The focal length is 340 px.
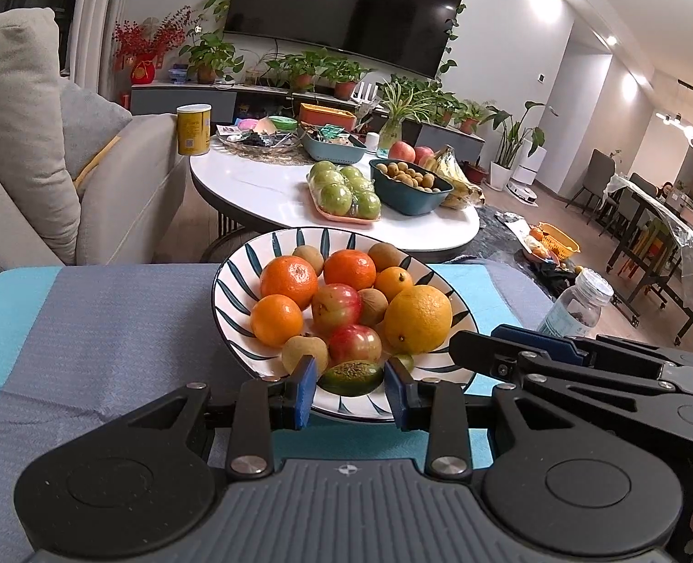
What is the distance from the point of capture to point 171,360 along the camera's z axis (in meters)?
0.186

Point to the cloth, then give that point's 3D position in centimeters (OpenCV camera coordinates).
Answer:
(118, 335), at (-14.8, 3.5, 18.6)

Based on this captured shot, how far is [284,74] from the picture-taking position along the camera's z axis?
1946mm

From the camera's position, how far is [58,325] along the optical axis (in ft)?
0.562

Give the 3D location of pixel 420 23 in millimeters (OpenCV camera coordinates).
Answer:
(554, -1942, 2001)

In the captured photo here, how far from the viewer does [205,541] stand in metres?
0.038

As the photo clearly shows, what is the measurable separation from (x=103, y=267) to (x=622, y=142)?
5.758 m

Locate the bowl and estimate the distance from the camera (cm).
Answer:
[230,315], 19.8 cm

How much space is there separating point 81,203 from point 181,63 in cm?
188.2

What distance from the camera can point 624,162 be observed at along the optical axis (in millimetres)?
3567

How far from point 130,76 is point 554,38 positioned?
3.766 meters

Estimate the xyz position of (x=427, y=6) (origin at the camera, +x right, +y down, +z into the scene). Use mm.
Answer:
(609, -2076, 1911)

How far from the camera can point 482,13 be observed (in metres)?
2.045

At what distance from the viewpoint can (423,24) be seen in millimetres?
2008

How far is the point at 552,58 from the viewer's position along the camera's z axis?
2.504m

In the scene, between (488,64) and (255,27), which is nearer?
(255,27)

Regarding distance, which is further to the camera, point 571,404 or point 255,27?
point 255,27

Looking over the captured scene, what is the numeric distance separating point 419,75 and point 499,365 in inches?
109.49

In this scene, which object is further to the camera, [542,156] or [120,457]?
[542,156]

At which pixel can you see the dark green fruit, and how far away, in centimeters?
(350, 379), 15.0 centimeters
